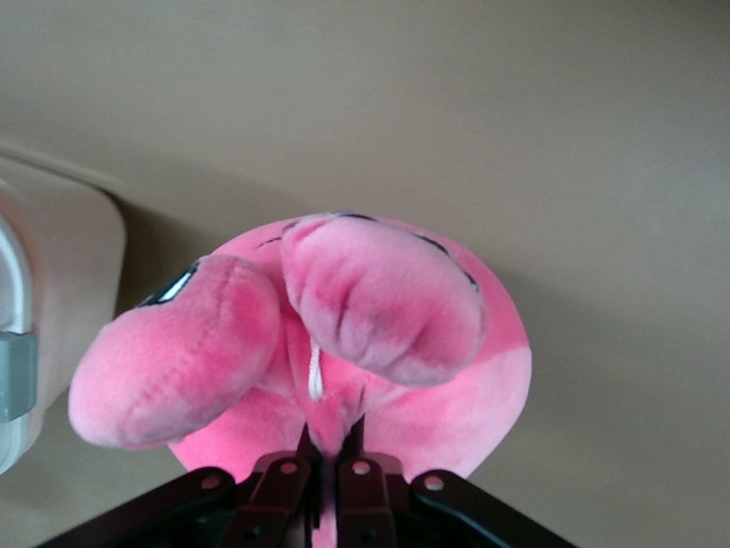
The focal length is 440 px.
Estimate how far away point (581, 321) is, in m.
0.436
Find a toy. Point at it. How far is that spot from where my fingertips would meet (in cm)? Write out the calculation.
Where the fingertips would meet: pixel (338, 436), depth ≈ 16.4 cm
Toy: pixel (342, 343), depth ≈ 12.4 cm
Forward = object depth − fingertip depth = 12.4 − 16.4 = -4.0 cm
Right of the fingertips ≈ 0.4 cm
Down from the fingertips ≈ -4.1 cm
Straight-line distance = √(forward² + right² + down²) = √((-4.0)² + 0.4² + (-4.1)²) = 5.7 cm
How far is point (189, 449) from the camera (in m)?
0.158
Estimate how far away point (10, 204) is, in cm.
27.8
